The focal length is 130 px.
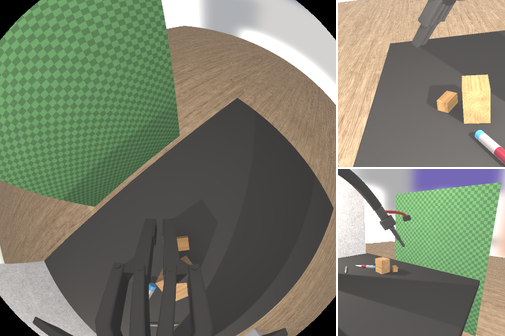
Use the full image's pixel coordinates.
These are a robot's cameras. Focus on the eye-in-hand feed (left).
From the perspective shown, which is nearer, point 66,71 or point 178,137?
point 66,71

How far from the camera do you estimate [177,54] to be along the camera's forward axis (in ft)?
5.420

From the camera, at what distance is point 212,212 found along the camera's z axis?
9.64 inches

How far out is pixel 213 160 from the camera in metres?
0.282

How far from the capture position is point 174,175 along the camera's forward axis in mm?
283

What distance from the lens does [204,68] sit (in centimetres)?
138.7

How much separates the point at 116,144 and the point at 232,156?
0.560 metres

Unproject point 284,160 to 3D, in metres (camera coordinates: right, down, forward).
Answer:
(0.314, -0.020, 0.255)

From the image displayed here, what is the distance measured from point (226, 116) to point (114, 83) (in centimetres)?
40.5

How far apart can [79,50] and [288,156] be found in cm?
67.6

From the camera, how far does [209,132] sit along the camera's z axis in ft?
1.013

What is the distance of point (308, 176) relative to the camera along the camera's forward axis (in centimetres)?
22.5

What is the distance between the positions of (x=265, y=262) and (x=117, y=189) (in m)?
0.972

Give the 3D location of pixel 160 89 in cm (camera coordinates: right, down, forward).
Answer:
(-3.3, -38.1, 55.5)

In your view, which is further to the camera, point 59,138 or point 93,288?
point 59,138

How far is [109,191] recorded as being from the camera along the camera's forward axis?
0.914 metres

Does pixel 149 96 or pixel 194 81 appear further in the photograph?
pixel 194 81
